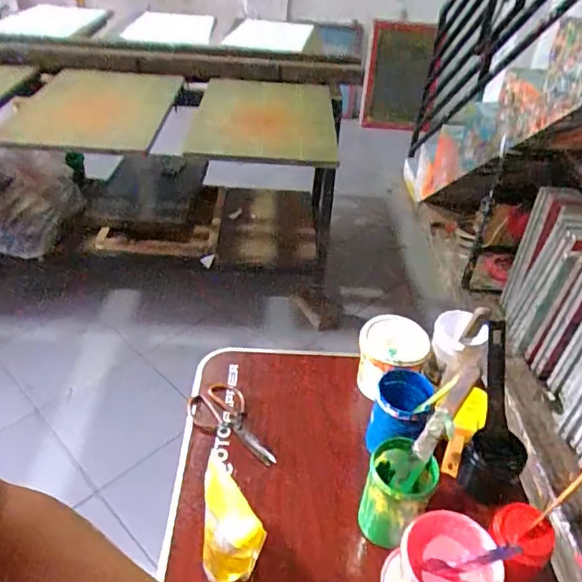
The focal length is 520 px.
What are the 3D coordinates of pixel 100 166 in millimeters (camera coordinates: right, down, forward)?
(-805, -523, 2202)

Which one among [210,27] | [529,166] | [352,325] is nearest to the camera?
[529,166]

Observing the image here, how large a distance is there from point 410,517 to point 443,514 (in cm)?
5.0

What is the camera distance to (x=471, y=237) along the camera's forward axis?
2580 mm

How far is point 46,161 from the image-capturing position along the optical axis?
2.00 m

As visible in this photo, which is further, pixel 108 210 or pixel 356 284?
pixel 356 284

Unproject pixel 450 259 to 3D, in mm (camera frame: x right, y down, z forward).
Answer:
(811, -160, 2659)

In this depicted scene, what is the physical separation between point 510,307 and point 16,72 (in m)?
2.06

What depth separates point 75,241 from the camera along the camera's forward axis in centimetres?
212.5

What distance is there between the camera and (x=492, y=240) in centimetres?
242.1

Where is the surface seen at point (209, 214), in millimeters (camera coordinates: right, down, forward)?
(-355, -335, 2287)

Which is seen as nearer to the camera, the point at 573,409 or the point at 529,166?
the point at 573,409

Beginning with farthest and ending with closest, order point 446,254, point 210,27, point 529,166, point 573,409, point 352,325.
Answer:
point 446,254, point 210,27, point 352,325, point 529,166, point 573,409

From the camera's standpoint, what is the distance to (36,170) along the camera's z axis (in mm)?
2022

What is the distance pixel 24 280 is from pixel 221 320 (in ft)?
2.61

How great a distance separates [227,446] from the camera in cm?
91.5

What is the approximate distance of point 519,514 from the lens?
0.74m

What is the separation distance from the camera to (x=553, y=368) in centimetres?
184.1

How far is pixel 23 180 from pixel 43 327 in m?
0.58

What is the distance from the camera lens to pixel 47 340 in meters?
2.04

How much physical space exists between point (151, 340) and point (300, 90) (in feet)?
3.98

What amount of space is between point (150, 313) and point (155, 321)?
0.04 metres

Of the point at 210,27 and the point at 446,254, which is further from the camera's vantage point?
the point at 446,254
